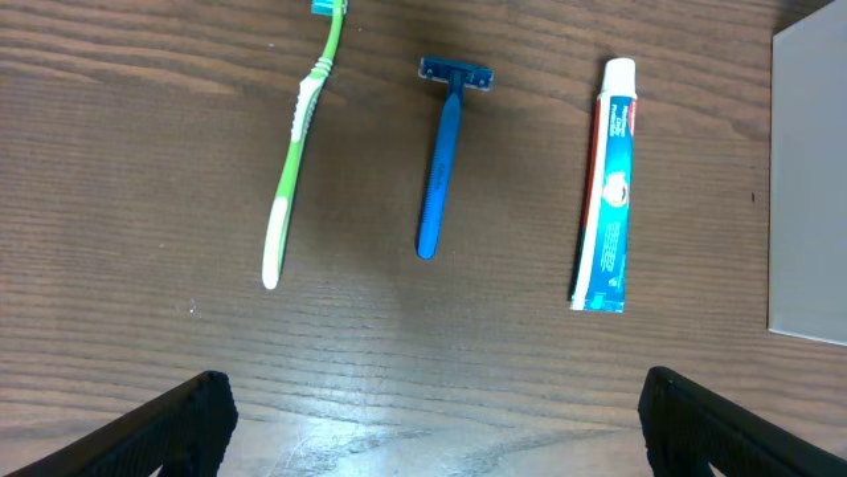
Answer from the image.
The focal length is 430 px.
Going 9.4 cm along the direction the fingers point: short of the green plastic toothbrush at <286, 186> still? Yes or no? Yes
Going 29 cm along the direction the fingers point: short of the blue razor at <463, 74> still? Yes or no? No
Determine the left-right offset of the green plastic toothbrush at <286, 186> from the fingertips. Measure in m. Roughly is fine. Left 0.08 m
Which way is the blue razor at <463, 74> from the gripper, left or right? Right
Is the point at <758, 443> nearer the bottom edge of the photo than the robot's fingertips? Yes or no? Yes
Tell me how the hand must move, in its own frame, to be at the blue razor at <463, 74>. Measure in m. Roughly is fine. Right 0.02 m, up 0.05 m, forward 0.19 m
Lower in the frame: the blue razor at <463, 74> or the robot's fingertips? The robot's fingertips
